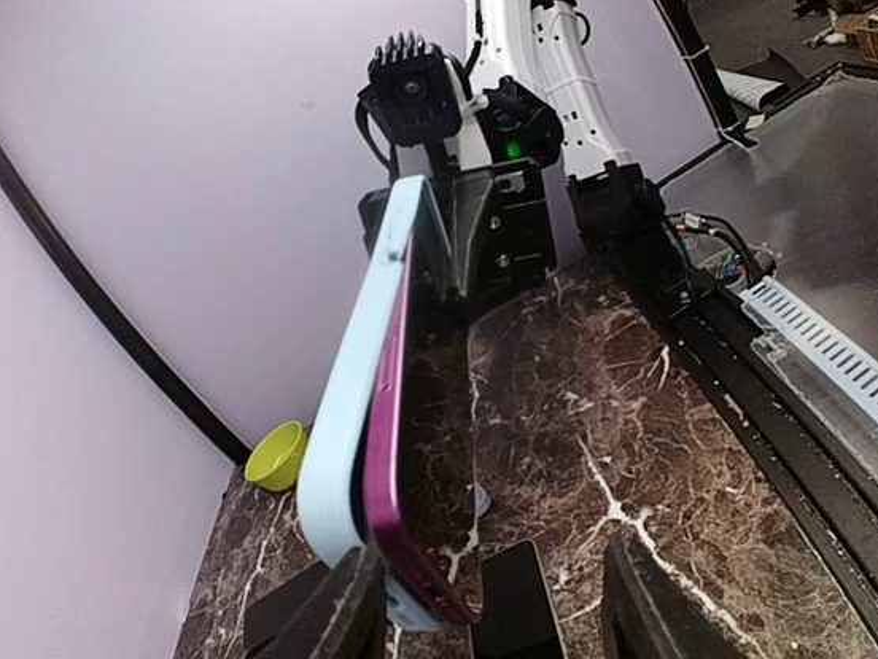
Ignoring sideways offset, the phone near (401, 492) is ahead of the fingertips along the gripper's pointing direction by 1.2 cm.
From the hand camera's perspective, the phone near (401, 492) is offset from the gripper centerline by 0.8 cm up.
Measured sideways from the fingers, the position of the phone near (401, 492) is 1.8 cm left.
